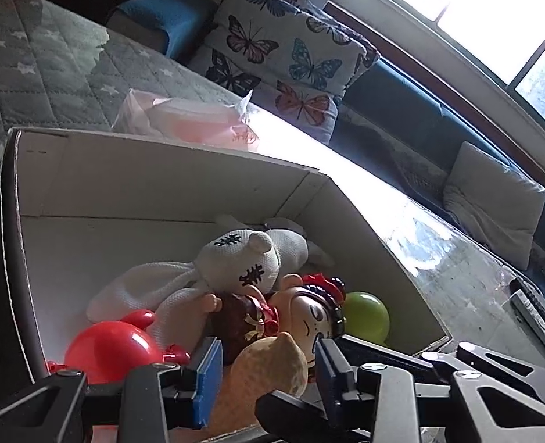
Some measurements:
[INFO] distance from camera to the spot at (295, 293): 0.256 metres.
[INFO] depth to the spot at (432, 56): 2.241 metres.
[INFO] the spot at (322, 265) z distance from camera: 0.380 metres.
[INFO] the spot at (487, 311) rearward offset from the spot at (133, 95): 0.196 metres.
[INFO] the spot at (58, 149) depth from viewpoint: 0.225 metres.
